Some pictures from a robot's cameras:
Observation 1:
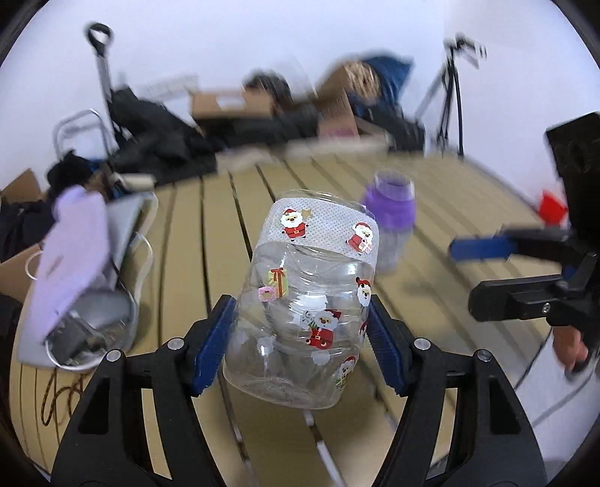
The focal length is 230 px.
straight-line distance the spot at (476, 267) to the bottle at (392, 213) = 182 mm
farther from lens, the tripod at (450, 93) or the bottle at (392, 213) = the tripod
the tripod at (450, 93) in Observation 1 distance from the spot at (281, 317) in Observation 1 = 1262 mm
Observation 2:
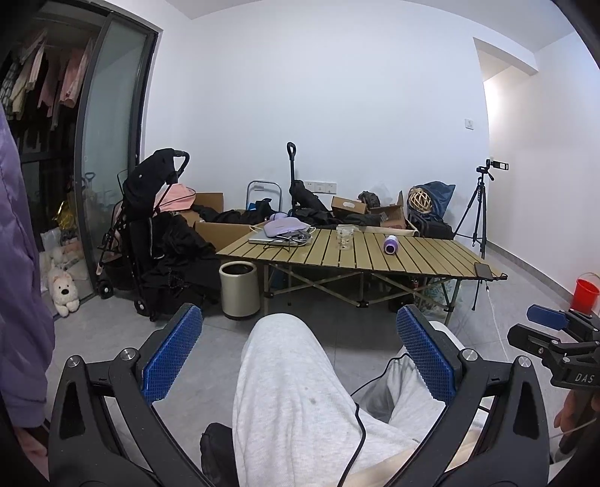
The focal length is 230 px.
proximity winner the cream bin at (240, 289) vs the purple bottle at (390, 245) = the purple bottle
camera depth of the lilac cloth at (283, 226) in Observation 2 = 1045 mm
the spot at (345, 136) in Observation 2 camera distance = 1607 mm
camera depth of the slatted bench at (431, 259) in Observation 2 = 820 mm
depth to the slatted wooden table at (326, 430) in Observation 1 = 132 mm
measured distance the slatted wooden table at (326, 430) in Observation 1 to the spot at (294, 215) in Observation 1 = 161 mm
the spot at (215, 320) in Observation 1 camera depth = 90 mm
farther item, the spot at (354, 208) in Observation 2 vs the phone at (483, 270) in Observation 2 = the spot at (354, 208) in Observation 2
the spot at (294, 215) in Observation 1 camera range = 115 mm
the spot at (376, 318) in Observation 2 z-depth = 1212 mm
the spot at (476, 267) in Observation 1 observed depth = 252 mm
